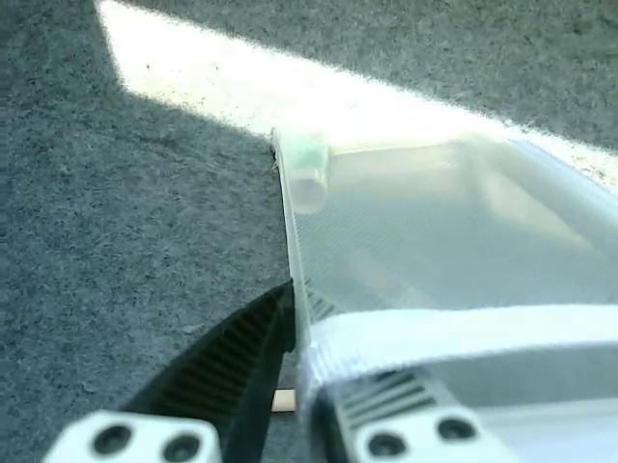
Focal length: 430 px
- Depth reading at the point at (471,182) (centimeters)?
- 26.9 centimetres
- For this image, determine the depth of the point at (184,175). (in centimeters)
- 27.3 centimetres
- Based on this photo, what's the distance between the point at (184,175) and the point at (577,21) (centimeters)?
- 28.6 centimetres
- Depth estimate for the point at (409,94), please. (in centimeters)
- 28.8 centimetres
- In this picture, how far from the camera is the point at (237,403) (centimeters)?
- 8.7 centimetres
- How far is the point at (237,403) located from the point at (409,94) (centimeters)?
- 25.0 centimetres
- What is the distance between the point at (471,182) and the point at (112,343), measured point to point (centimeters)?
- 23.8 centimetres
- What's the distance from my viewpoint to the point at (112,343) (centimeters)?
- 26.1 centimetres
